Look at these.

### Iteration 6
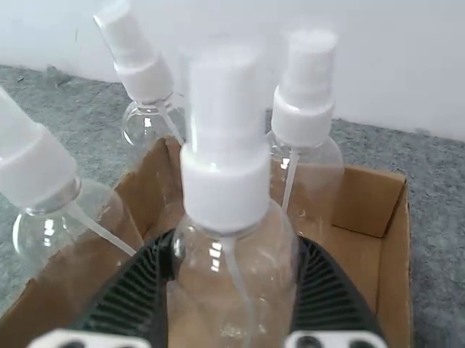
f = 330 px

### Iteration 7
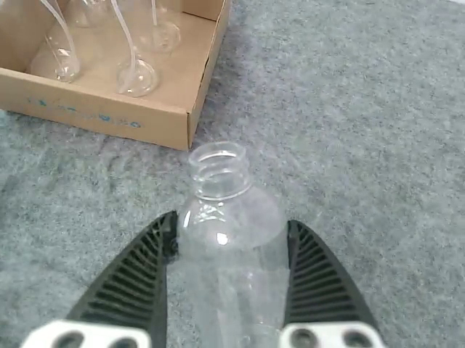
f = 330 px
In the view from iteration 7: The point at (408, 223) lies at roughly 259 millimeters from the camera.
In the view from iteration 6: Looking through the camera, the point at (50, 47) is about 368 millimeters away.
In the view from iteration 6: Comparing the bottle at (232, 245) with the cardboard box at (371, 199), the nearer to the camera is the bottle.
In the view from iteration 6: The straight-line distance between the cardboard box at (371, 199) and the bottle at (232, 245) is 130 millimeters.
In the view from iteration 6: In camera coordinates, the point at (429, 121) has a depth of 293 millimeters.
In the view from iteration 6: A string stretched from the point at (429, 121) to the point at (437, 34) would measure 76 millimeters.
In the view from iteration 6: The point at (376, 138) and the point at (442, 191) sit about 70 millimeters from each other.
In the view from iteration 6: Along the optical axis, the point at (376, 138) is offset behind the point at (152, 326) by 200 millimeters.
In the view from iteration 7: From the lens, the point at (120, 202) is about 240 millimeters away.
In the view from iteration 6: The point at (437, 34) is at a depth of 249 millimeters.
